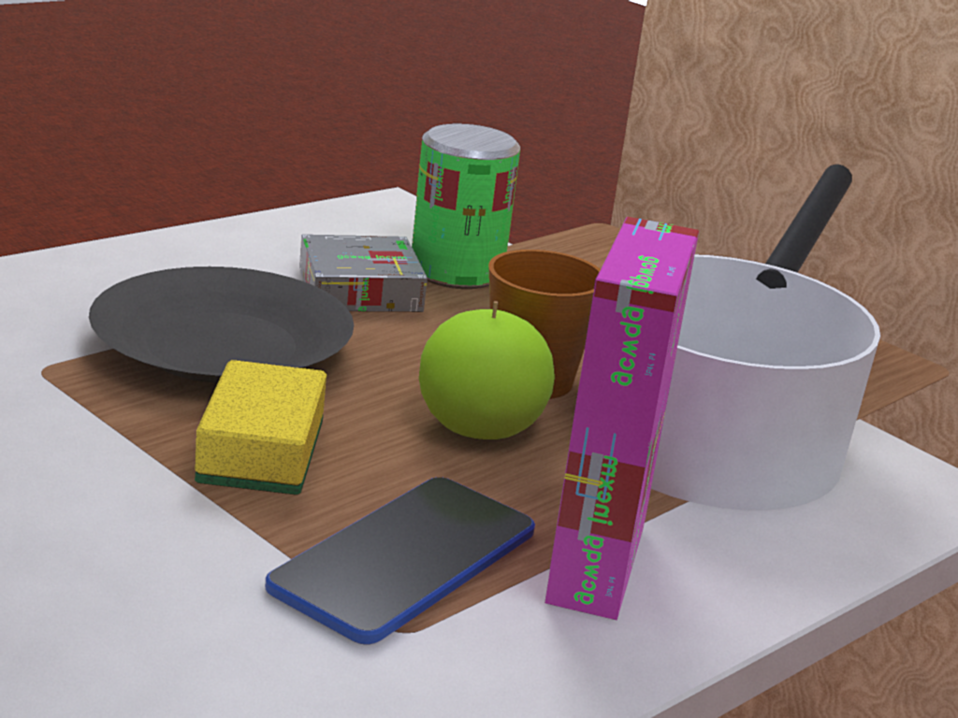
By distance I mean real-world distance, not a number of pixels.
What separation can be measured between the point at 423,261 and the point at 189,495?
1.186 ft

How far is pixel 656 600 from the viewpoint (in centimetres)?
78.8

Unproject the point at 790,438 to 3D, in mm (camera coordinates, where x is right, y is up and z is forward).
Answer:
(180, -46, 866)

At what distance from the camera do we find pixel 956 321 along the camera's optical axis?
4.245ft

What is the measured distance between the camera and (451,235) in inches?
43.96

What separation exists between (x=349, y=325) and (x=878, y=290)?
56.7 centimetres

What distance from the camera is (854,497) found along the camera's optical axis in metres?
0.91

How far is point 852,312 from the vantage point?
3.104 feet

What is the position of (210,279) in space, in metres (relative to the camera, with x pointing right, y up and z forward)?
(-0.190, 0.057, 1.057)

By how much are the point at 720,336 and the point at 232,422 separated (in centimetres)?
35.3

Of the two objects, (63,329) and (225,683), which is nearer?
(225,683)

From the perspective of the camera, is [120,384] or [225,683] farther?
[120,384]

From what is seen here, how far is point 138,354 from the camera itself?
0.95 m

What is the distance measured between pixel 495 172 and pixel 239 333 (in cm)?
22.9

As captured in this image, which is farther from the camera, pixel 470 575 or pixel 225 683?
pixel 470 575

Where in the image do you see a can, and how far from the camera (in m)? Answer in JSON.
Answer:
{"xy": [463, 203], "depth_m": 1.105}

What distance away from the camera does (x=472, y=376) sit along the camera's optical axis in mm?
881

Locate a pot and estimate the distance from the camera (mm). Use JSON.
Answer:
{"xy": [764, 409], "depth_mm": 853}

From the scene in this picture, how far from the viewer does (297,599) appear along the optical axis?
0.74 m
